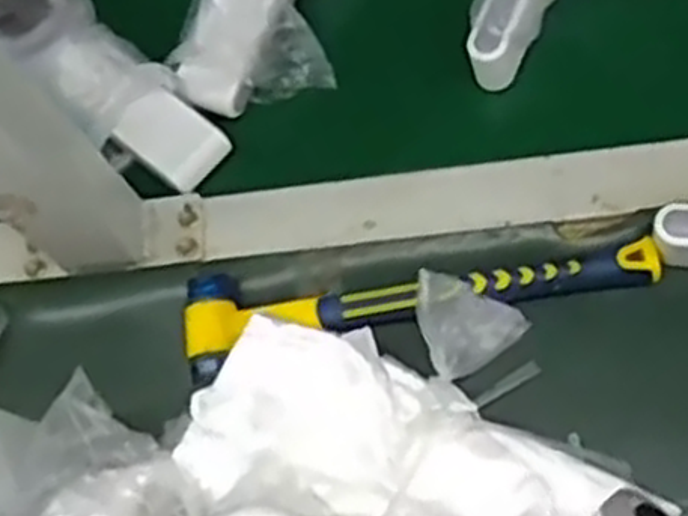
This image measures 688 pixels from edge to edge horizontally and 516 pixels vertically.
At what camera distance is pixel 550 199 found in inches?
22.60

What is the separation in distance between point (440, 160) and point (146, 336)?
0.222 m

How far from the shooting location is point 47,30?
0.612m

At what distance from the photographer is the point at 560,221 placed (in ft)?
1.874

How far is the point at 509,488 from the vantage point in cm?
50.2

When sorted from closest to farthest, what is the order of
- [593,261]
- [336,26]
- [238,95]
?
[593,261] < [238,95] < [336,26]

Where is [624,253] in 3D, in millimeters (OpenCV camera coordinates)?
(143, -2, 537)

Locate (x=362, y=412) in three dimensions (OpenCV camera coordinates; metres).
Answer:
(0.009, 0.072, 0.511)

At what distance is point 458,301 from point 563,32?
247 mm

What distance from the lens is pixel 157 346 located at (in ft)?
2.015

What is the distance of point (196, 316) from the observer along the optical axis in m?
0.563

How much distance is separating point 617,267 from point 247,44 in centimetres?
23.9

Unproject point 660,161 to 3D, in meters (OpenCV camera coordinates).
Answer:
(0.173, -0.052, 0.569)

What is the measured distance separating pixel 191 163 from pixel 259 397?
0.155 meters

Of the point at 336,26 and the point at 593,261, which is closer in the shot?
the point at 593,261

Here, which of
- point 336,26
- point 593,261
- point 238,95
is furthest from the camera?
point 336,26

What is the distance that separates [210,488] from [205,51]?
0.240 m

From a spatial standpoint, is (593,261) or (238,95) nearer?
(593,261)

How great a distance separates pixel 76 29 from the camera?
24.18 inches

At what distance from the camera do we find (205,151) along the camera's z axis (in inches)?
24.01

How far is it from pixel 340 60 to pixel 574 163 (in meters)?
0.193

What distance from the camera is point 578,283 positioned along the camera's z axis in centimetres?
54.1
